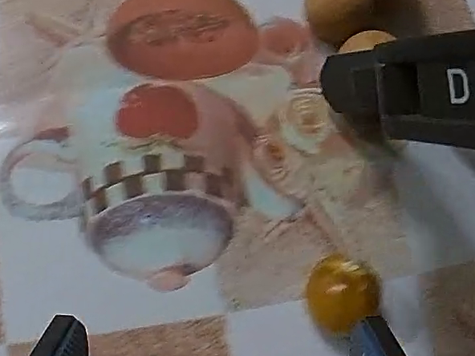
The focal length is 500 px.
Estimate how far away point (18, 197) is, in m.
0.144
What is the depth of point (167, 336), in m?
0.140
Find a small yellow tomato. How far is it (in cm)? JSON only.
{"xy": [342, 292], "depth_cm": 13.1}
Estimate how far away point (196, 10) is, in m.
0.169
